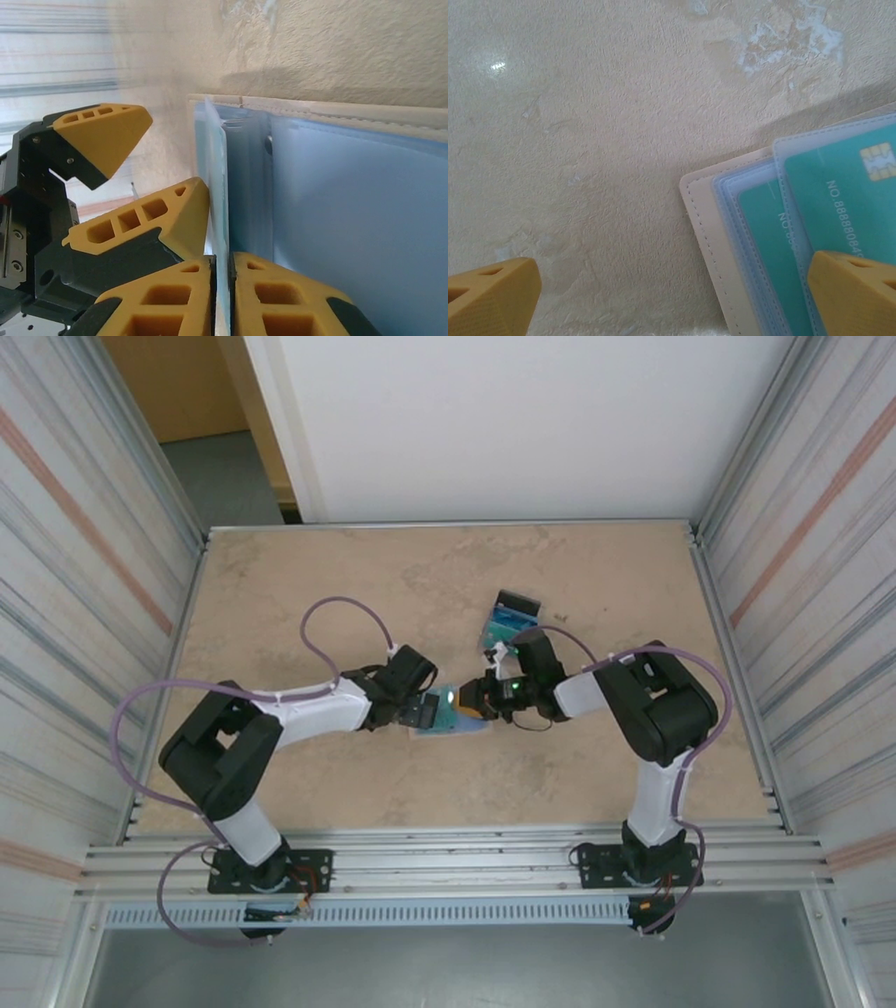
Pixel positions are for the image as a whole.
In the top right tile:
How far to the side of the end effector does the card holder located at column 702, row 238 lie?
Looks like 0.012 m right.
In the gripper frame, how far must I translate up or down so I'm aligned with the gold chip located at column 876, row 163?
A correction of 0.035 m up.
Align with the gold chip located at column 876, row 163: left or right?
Should be right.
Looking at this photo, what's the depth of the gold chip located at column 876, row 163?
Depth: 0.085 m.
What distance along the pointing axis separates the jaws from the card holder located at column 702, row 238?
It's 0.015 m.
